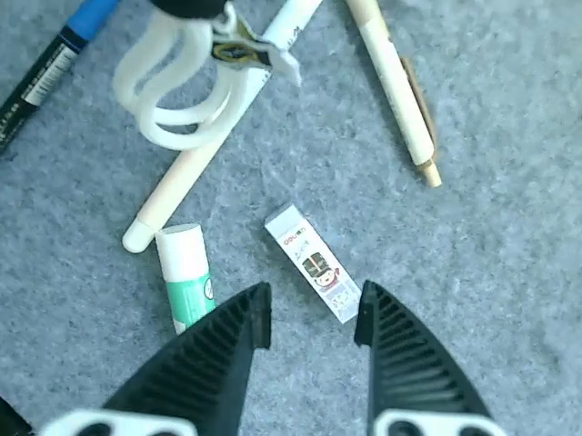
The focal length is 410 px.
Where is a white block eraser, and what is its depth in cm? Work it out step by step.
Pixel: (308, 257)
Opposite edges: (302, 274), (331, 251)
Apparent size = √((331 - 302)² + (274 - 251)²) = 37 px
True size ≈ 1.7 cm
Depth = focal length × true size / apparent size = 410 × 1.7 / 37 = 18.8 cm
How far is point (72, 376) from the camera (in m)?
0.201
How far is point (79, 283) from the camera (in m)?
0.193
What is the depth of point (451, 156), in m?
0.195
